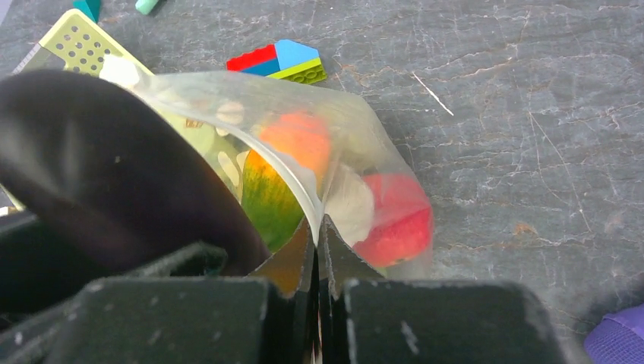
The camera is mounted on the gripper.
estimated 3D distance, the spot at (573, 45) to the spot at (572, 108):
71 mm
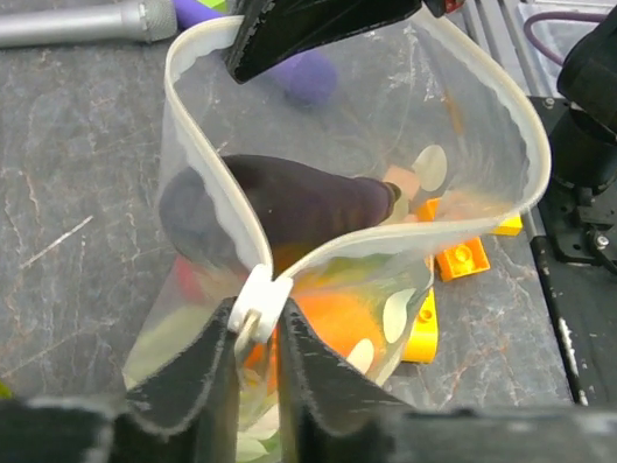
estimated 3D distance, the spot at (78, 64) to the spot at (275, 329):
505 mm
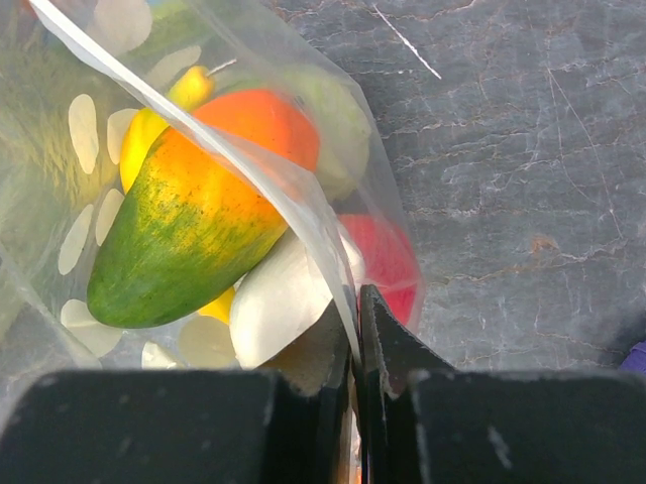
estimated 3D distance, the spot at (561, 199) to the spot at (461, 307):
102 mm
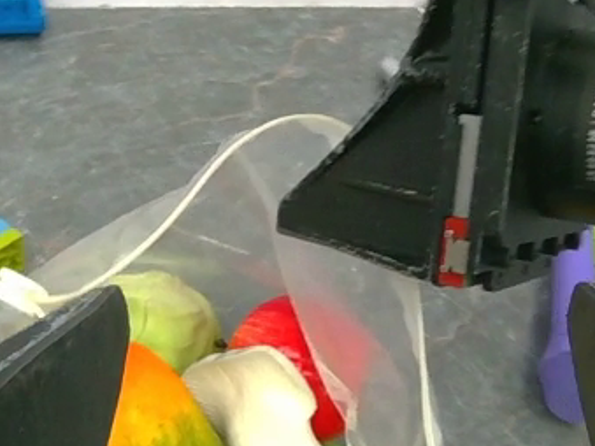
estimated 3D distance, the spot at (399, 222) to the spot at (186, 69):
503 mm
